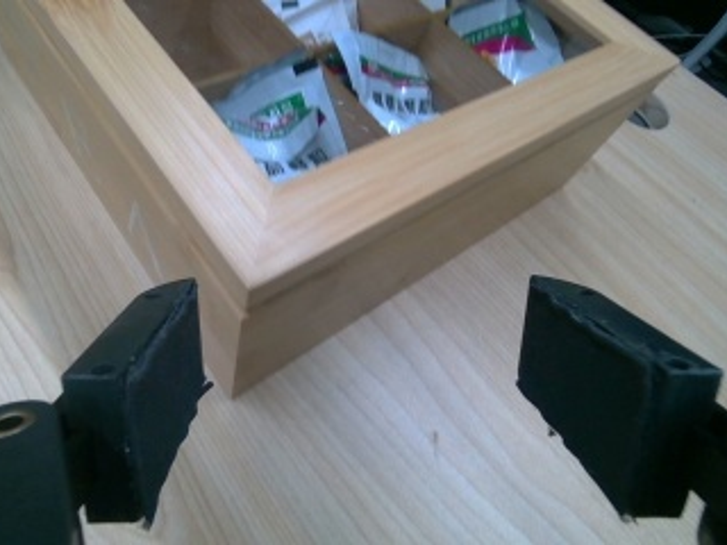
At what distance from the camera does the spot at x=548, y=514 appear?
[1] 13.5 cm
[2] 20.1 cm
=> [2] 20.1 cm
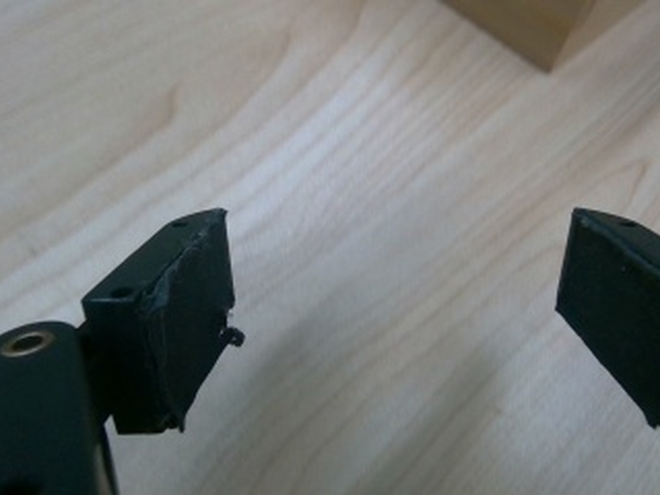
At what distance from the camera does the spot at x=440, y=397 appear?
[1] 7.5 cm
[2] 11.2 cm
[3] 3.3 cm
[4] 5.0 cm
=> [2] 11.2 cm
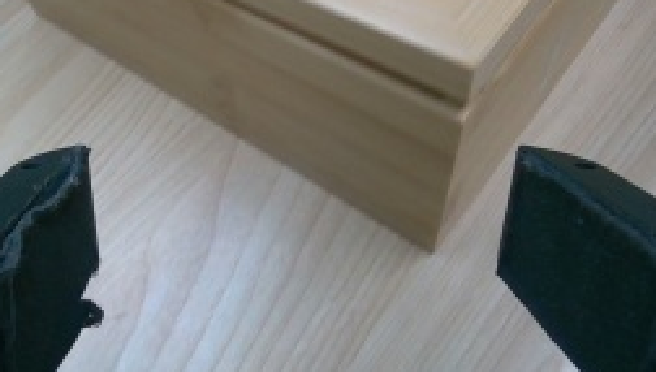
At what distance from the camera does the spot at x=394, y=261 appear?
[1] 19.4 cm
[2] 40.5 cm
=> [1] 19.4 cm
